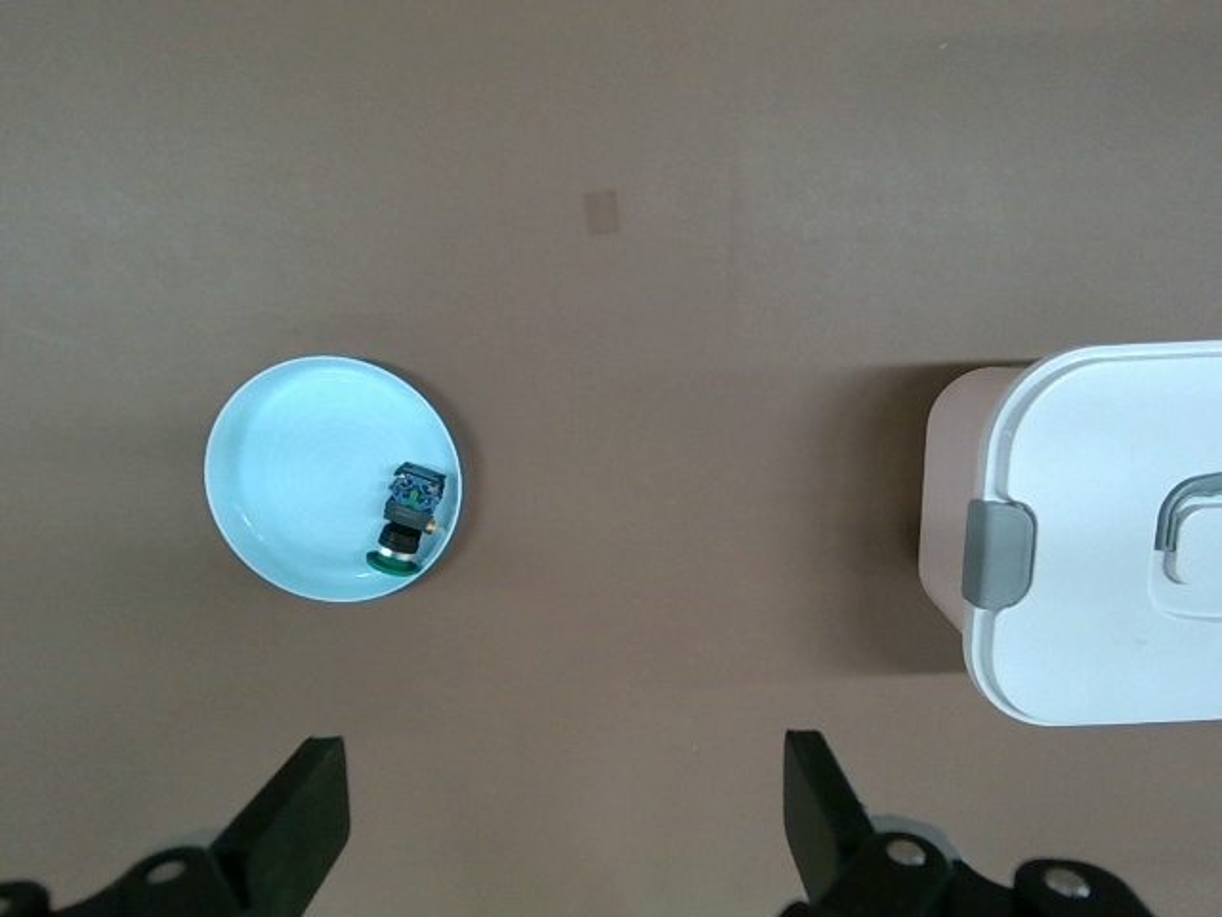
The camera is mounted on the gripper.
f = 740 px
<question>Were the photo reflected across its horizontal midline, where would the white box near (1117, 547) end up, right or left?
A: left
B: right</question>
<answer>B</answer>
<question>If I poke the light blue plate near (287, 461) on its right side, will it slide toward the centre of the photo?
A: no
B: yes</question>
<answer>A</answer>
